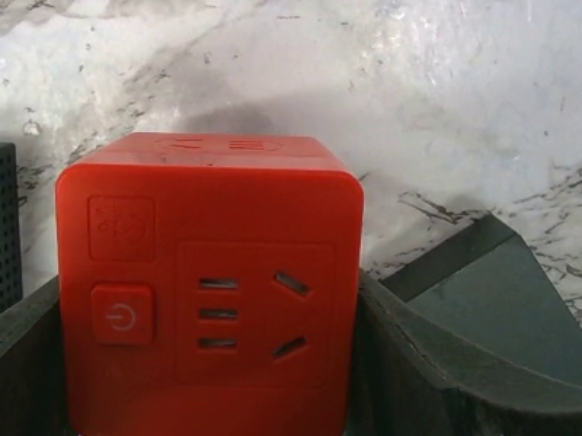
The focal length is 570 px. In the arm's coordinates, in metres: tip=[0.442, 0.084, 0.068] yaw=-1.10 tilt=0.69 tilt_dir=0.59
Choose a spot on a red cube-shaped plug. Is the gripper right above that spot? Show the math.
Red cube-shaped plug: at (208, 247)
Going straight down, the gripper lands at: (218, 282)
Offset right in the picture ≈ 0.005 m
Offset up in the picture ≈ 0.019 m
Picture right, in the arm's axes = (cos(yaw), sin(yaw)) = (cos(-1.10), sin(-1.10)) = (0.454, -0.891)
Picture up, in the arm's axes = (-sin(yaw), cos(yaw)) = (0.891, 0.454)
Move = offset right × picture right + offset up × picture up = 0.005 × (0.454, -0.891) + 0.019 × (0.891, 0.454) = (0.019, 0.004) m
Goal = tip + move = (0.442, 0.084) + (0.019, 0.004) = (0.461, 0.088) m
Distance to move = √(0.019² + 0.004²) = 0.019 m
Lined up (within 0.02 m)? 0.019 < 0.02, so yes
